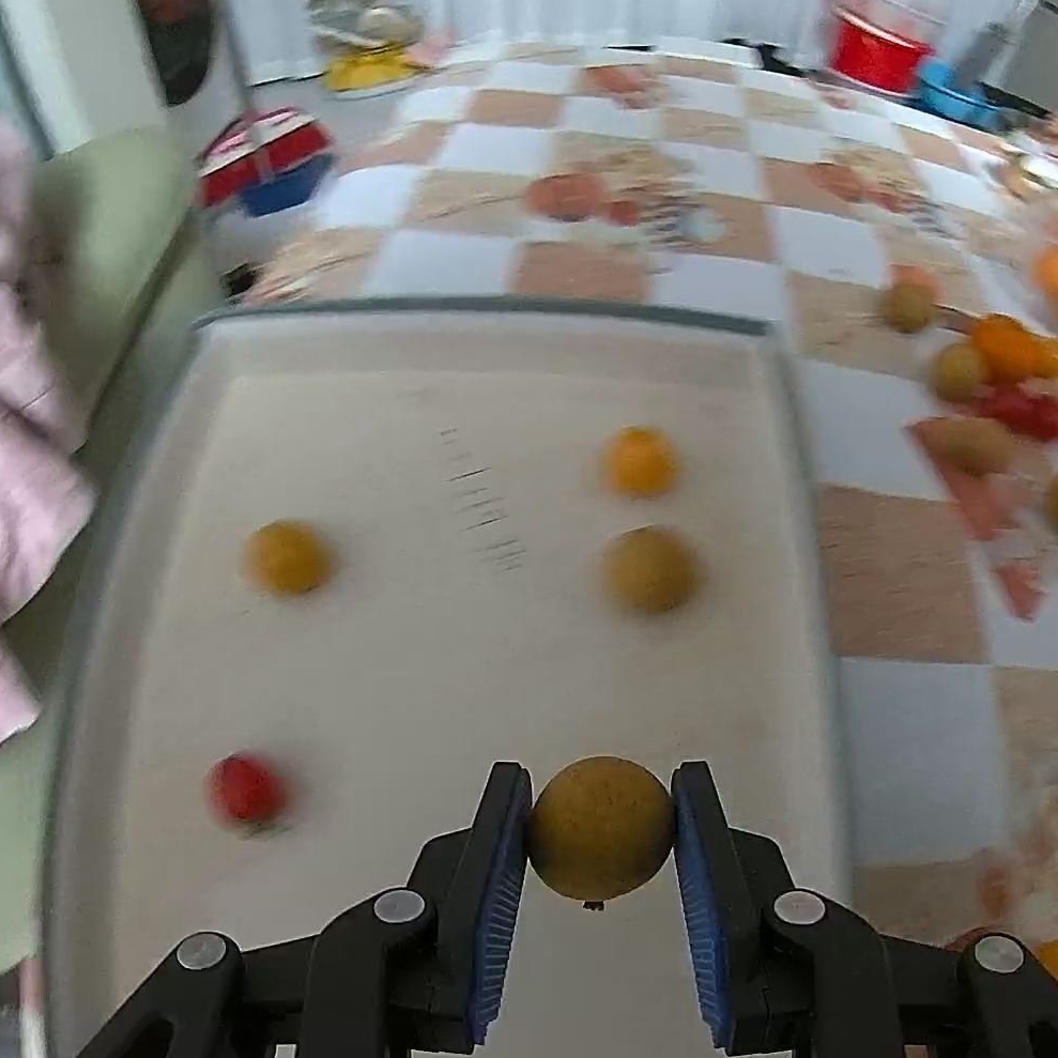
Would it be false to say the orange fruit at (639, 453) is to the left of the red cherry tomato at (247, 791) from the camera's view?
yes

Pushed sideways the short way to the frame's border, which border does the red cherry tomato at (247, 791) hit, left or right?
left

